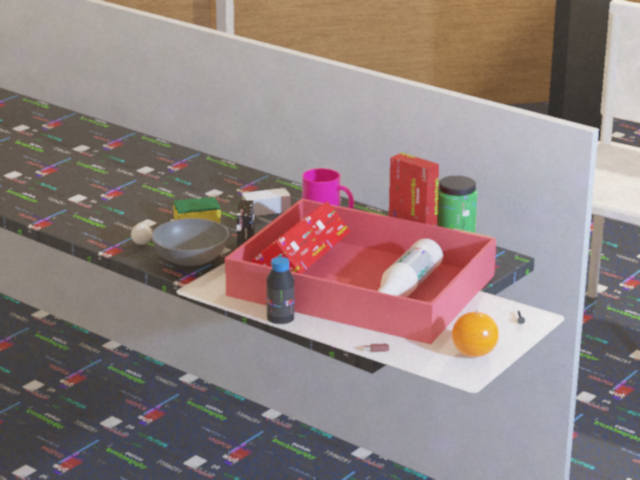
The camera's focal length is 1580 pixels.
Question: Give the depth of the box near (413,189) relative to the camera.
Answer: roughly 295 centimeters

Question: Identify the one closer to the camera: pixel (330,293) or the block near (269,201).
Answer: pixel (330,293)

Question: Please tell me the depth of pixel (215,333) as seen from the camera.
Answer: roughly 391 centimeters

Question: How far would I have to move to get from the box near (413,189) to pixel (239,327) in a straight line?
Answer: roughly 102 centimeters

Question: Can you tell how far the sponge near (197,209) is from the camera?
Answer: roughly 310 centimeters

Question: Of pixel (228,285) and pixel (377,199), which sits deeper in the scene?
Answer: pixel (377,199)

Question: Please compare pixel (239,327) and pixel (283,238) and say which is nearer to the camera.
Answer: pixel (283,238)

